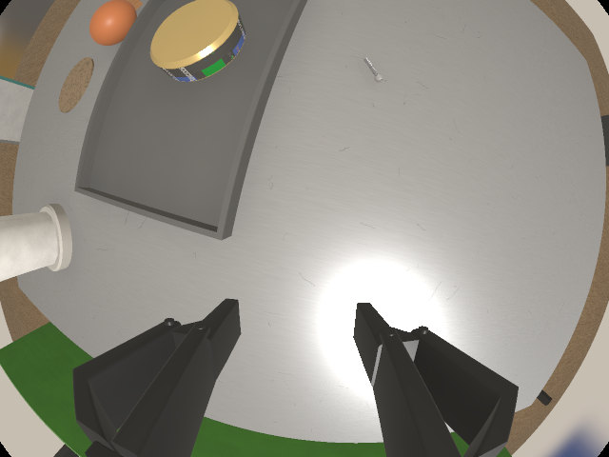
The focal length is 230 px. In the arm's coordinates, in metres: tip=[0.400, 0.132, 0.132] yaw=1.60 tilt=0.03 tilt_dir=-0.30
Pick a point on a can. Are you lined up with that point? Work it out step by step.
Can: pixel (198, 40)
Going straight down, the gripper lands at: (300, 282)
Gap right in the picture ≈ -0.083 m
Gap up in the picture ≈ 0.194 m
Picture right, in the arm's axes = (cos(yaw), sin(yaw)) = (cos(1.60), sin(1.60)) = (-0.029, 1.000)
Picture up, in the arm's axes = (-sin(yaw), cos(yaw)) = (-1.000, -0.029)
Move = gap right × picture right + gap up × picture up = -0.083 × (-0.029, 1.000) + 0.194 × (-1.000, -0.029) = (-0.192, -0.089) m
New position = tip + move = (0.400, 0.132) + (-0.192, -0.089) = (0.208, 0.043) m
Length of the move = √((-0.192)² + (-0.089)²) = 0.212 m
Lined up (within 0.02 m)? 0.212 ≥ 0.02, so no
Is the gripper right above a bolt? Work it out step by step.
Bolt: pixel (374, 70)
Going straight down, the gripper lands at: (300, 282)
Gap right in the picture ≈ 0.058 m
Gap up in the picture ≈ 0.178 m
Picture right, in the arm's axes = (cos(yaw), sin(yaw)) = (cos(1.60), sin(1.60)) = (-0.029, 1.000)
Picture up, in the arm's axes = (-sin(yaw), cos(yaw)) = (-1.000, -0.029)
Move = gap right × picture right + gap up × picture up = 0.058 × (-0.029, 1.000) + 0.178 × (-1.000, -0.029) = (-0.180, 0.053) m
New position = tip + move = (0.400, 0.132) + (-0.180, 0.053) = (0.220, 0.185) m
Length of the move = √((-0.180)² + 0.053²) = 0.188 m
Lined up (within 0.02 m)? 0.188 ≥ 0.02, so no
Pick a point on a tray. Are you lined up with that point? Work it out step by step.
Tray: pixel (183, 123)
Going straight down, the gripper lands at: (300, 282)
Gap right in the picture ≈ -0.105 m
Gap up in the picture ≈ 0.133 m
Picture right, in the arm's axes = (cos(yaw), sin(yaw)) = (cos(1.60), sin(1.60)) = (-0.029, 1.000)
Picture up, in the arm's axes = (-sin(yaw), cos(yaw)) = (-1.000, -0.029)
Move = gap right × picture right + gap up × picture up = -0.105 × (-0.029, 1.000) + 0.133 × (-1.000, -0.029) = (-0.130, -0.109) m
New position = tip + move = (0.400, 0.132) + (-0.130, -0.109) = (0.270, 0.023) m
Length of the move = √((-0.130)² + (-0.109)²) = 0.170 m
Lined up (within 0.02 m)? 0.170 ≥ 0.02, so no
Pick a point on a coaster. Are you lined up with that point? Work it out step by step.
Coaster: pixel (83, 89)
Going straight down, the gripper lands at: (300, 282)
Gap right in the picture ≈ -0.287 m
Gap up in the picture ≈ 0.216 m
Picture right, in the arm's axes = (cos(yaw), sin(yaw)) = (cos(1.60), sin(1.60)) = (-0.029, 1.000)
Picture up, in the arm's axes = (-sin(yaw), cos(yaw)) = (-1.000, -0.029)
Move = gap right × picture right + gap up × picture up = -0.287 × (-0.029, 1.000) + 0.216 × (-1.000, -0.029) = (-0.208, -0.293) m
New position = tip + move = (0.400, 0.132) + (-0.208, -0.293) = (0.192, -0.161) m
Length of the move = √((-0.208)² + (-0.293)²) = 0.359 m
Lined up (within 0.02 m)? 0.359 ≥ 0.02, so no
